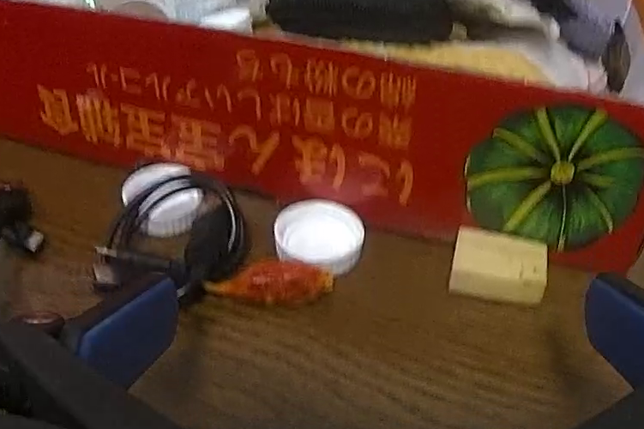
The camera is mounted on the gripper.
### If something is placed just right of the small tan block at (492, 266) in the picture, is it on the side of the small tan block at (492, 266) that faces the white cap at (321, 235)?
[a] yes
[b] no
b

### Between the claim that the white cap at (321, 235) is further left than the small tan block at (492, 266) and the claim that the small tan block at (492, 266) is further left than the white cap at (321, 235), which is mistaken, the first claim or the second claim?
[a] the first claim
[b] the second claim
b

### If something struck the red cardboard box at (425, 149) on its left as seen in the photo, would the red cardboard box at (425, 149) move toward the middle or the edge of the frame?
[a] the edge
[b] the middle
a

